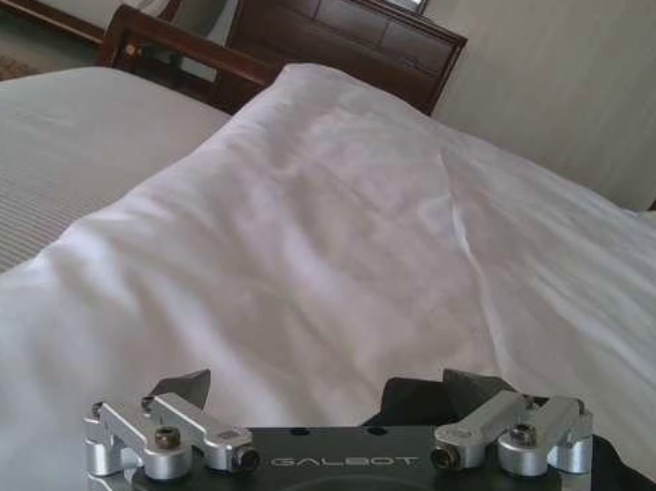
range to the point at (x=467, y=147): 1147 mm
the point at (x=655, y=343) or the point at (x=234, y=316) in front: the point at (x=234, y=316)
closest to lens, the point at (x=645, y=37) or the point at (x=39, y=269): the point at (x=39, y=269)
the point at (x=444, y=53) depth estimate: 2748 mm
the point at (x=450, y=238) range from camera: 559 mm
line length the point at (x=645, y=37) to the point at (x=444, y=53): 1234 mm
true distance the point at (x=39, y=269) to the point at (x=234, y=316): 109 mm
